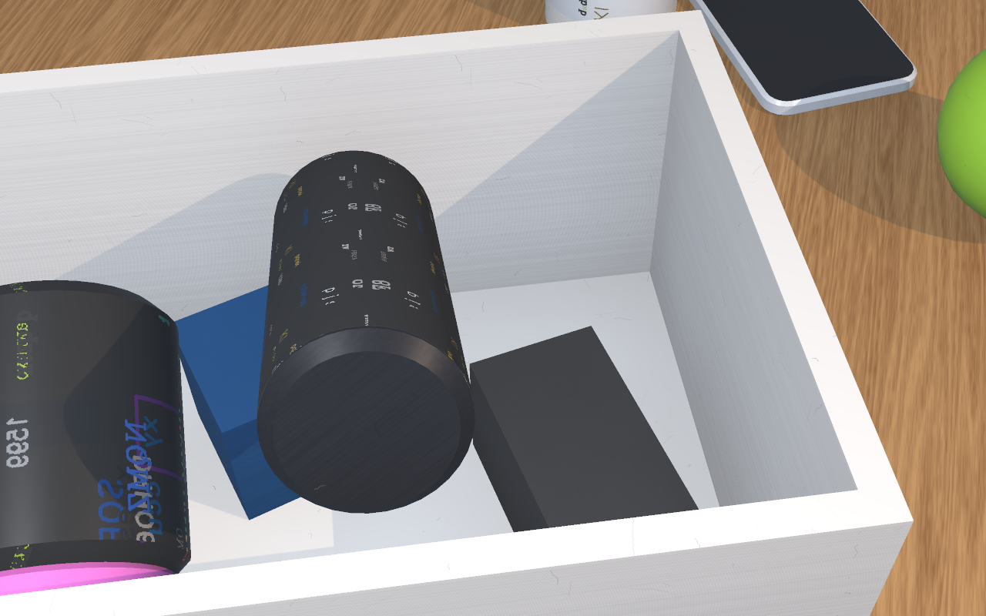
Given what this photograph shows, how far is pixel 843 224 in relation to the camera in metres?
0.511

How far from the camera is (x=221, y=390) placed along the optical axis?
0.390 meters

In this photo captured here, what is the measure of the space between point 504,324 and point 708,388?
0.092 meters

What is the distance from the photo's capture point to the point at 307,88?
0.401 metres

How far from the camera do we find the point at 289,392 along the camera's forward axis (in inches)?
11.29

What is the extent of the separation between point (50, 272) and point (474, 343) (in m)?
0.159

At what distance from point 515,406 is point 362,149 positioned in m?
0.107

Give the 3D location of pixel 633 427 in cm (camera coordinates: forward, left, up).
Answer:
(38.4, -4.4, -3.8)

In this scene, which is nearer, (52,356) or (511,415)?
(52,356)

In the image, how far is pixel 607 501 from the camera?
0.366 metres

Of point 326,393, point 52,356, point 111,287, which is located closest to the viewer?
point 326,393

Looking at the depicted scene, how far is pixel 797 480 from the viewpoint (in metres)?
0.329

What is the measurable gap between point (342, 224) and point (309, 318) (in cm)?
5.2

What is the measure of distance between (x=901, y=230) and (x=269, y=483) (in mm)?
280

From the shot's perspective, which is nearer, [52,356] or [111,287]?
[52,356]

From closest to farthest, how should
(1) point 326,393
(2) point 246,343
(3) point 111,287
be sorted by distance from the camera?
(1) point 326,393, (3) point 111,287, (2) point 246,343

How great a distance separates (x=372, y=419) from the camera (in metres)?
0.293

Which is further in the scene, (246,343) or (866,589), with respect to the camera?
(246,343)

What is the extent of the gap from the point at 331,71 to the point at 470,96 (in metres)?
0.048

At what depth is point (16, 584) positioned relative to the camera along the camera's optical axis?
1.067 feet

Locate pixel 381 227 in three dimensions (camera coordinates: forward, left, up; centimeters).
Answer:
(34.3, 3.1, 2.3)

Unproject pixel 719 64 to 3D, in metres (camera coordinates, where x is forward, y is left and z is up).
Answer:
(0.391, -0.073, 0.078)

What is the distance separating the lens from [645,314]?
47.6 cm
